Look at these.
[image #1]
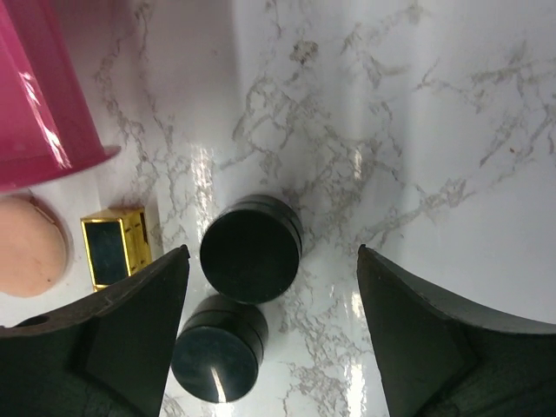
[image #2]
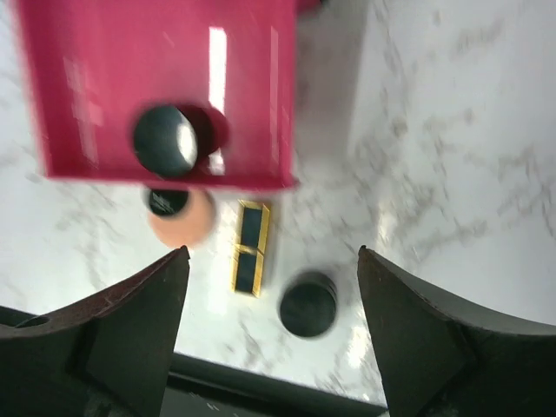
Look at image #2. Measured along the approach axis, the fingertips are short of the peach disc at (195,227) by 9.4 cm.
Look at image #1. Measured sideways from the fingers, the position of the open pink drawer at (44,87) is 5.9 cm to the left.
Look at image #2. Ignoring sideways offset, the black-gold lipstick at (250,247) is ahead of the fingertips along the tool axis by 7.0 cm.
